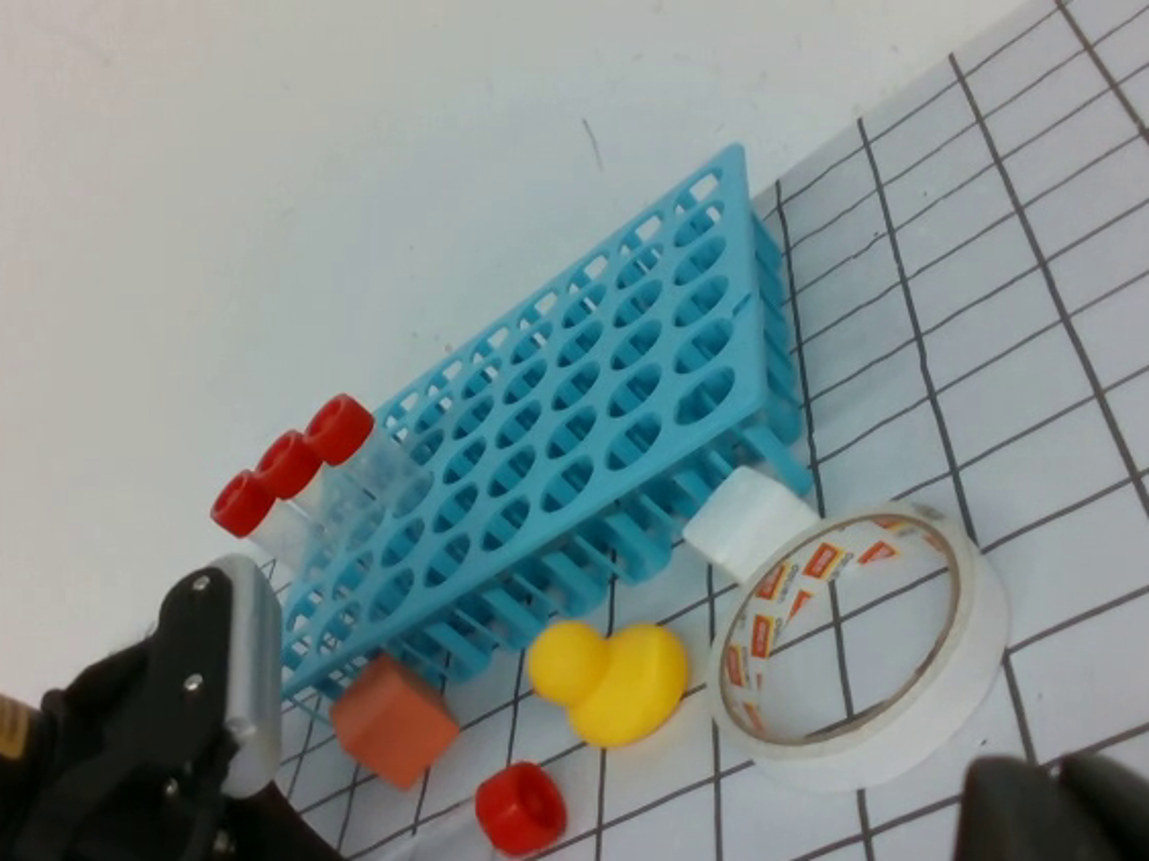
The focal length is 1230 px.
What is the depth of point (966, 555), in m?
0.341
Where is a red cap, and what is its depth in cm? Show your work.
Location: (519, 800)
Endpoints: (499, 774), (544, 847)
Size in pixels = √((544 − 499)² + (847 − 774)²) = 86 px
Real size ≈ 2.7 cm
Distance = focal length × real size ÷ size in pixels = 1230 × 2.7 ÷ 86 = 38.6 cm
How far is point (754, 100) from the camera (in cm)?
58.9
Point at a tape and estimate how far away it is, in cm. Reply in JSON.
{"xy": [858, 753], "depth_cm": 32.6}
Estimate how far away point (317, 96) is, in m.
0.607
